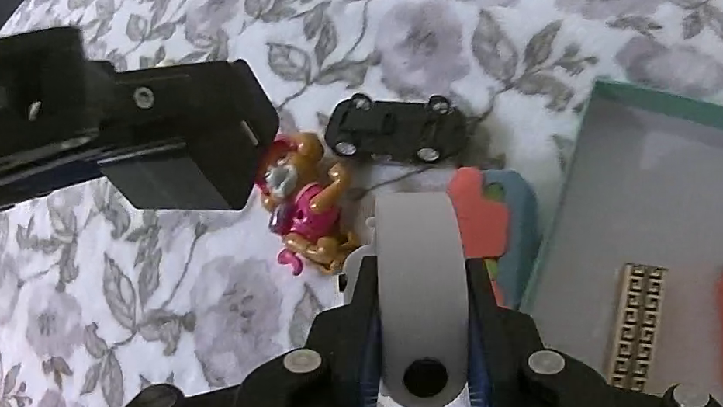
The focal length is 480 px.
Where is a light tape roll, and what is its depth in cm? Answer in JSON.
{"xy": [416, 273], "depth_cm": 10.2}
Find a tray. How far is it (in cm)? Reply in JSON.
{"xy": [572, 187], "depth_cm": 22.8}
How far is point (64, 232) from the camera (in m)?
0.287
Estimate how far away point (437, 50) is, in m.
0.296
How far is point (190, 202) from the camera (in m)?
0.138
